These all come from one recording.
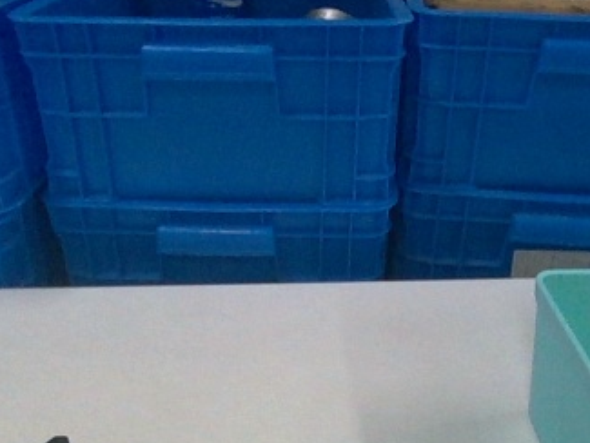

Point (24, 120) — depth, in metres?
Close to 0.634 metres.
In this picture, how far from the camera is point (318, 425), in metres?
Roughly 0.464 metres from the viewpoint.
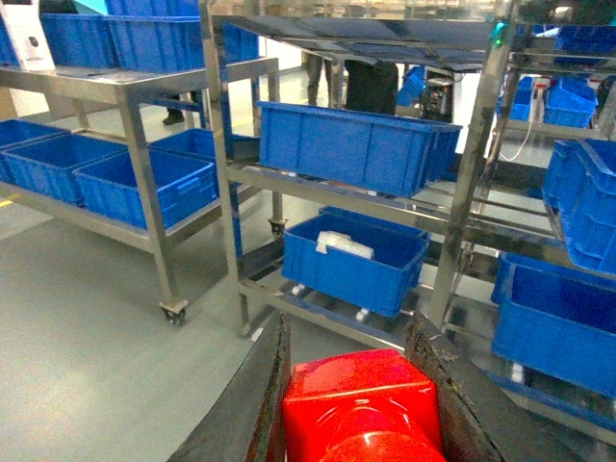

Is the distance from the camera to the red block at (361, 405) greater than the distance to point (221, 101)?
No
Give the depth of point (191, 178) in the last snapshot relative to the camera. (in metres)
Point (191, 178) in the last snapshot sits about 1.432 metres away.
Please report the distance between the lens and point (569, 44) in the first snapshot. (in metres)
The depth is 0.600 metres.
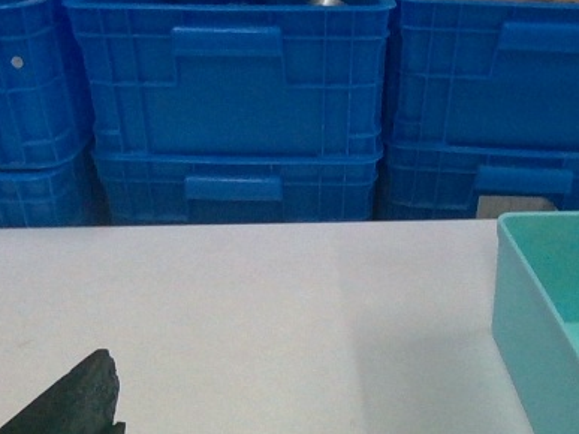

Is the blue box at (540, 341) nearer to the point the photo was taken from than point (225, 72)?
Yes
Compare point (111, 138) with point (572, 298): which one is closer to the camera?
Point (572, 298) is closer to the camera.
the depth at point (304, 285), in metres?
Somewhere near 0.536 metres.
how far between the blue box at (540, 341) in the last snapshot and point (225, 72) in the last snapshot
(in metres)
I'd say 0.389 metres.
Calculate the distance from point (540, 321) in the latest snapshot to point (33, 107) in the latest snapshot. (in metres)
It comes to 0.487 metres.
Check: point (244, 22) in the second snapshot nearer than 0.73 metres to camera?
No
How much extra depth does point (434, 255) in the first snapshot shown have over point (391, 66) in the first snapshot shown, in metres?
Around 0.112 metres, I think.
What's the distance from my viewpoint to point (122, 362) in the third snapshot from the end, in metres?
It's 0.530 metres away.
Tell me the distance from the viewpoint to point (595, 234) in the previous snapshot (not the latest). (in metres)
Maybe 0.637 metres.
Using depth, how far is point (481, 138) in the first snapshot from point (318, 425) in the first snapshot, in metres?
approx 0.319 metres
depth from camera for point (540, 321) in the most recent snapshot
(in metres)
0.355 metres, roughly.
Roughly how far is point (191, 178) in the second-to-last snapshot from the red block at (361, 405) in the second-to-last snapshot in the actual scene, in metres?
Roughly 1.455 metres in a straight line.
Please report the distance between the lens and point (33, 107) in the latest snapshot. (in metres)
I'd say 0.587 metres.
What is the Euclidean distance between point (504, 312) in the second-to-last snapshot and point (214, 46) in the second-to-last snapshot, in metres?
Just about 1.023 metres.
